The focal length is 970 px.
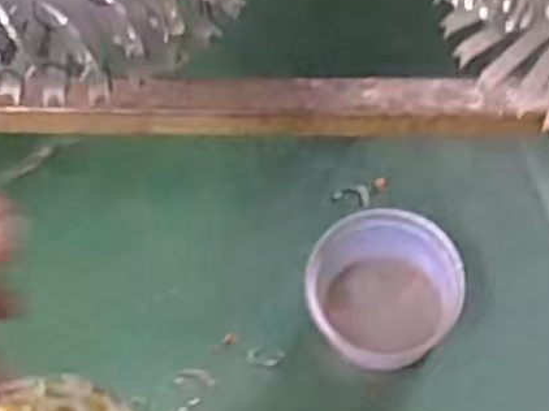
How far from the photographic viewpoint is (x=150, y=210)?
844mm

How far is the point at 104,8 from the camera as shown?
45.6 centimetres

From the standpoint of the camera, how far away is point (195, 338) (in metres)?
0.787

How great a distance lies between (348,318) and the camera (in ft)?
2.504

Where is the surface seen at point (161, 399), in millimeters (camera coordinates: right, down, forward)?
(-88, 153, 762)

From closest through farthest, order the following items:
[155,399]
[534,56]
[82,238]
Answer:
[534,56], [155,399], [82,238]

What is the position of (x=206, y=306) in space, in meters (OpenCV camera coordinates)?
(-0.056, 0.083, 0.798)

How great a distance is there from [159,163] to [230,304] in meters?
0.144

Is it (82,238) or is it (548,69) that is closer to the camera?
(548,69)

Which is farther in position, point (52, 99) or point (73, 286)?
point (73, 286)

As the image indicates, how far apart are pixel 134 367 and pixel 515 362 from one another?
0.303 metres

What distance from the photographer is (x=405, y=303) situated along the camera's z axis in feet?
2.546

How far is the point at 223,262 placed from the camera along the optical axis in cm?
81.2

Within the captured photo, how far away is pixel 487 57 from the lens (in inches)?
20.52

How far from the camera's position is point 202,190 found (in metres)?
0.839

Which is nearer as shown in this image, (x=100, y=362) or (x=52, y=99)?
(x=52, y=99)

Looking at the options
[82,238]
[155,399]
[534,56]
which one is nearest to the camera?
[534,56]

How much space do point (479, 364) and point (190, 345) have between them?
23.2 centimetres

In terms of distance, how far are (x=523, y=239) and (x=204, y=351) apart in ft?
0.900

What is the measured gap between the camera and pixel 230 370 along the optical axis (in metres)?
0.760

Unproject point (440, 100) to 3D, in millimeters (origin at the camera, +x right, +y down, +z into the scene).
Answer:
(114, -72, 663)

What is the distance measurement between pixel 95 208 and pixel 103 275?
0.060 metres

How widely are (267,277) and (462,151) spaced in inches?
7.87
